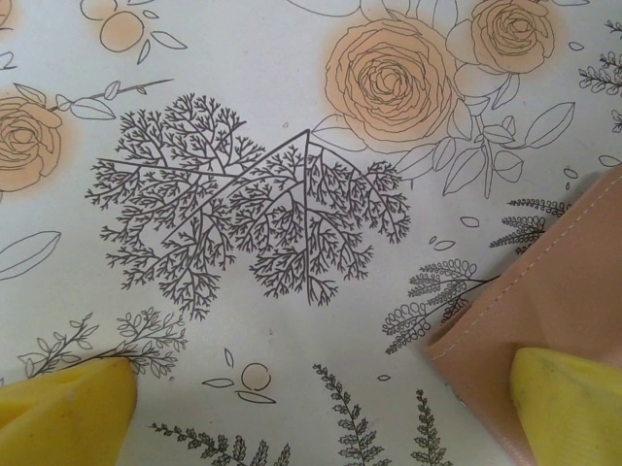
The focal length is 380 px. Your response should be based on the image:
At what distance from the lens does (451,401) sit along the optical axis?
10.1 centimetres

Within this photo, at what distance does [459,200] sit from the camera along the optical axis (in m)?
0.107

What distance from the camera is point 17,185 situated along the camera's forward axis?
3.91 inches

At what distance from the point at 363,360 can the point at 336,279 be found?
0.023 m

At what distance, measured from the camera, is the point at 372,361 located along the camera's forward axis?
0.330ft

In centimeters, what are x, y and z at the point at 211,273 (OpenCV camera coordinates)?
(-2.7, 1.0, 10.0)

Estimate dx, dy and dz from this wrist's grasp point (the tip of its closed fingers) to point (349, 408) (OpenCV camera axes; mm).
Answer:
(7, 11, 5)

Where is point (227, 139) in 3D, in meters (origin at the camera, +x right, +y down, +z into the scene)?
(-0.024, -0.026, 0.105)

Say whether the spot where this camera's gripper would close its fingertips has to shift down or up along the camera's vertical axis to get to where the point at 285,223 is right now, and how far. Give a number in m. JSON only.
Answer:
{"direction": "up", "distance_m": 0.037}

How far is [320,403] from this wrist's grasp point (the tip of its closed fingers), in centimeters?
1.1

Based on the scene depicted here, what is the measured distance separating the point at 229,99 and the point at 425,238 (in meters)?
0.067

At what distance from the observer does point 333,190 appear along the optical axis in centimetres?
10.5

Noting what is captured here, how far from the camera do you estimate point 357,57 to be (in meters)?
0.110

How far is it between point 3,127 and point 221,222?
64mm

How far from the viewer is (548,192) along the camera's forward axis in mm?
109

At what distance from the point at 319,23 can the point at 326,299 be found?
3.14 inches

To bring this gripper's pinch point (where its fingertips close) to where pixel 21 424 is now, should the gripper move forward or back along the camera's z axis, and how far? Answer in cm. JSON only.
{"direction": "back", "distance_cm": 3.1}

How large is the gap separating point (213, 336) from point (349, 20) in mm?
98

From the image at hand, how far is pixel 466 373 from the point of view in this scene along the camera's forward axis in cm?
9.2

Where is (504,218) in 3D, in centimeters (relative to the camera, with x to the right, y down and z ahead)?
(5.4, -0.4, 10.7)

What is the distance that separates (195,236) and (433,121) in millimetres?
75

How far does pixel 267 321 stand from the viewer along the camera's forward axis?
0.100m
